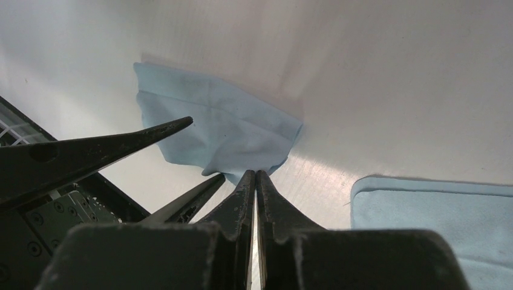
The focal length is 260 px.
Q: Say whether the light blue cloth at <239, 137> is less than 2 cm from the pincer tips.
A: nope
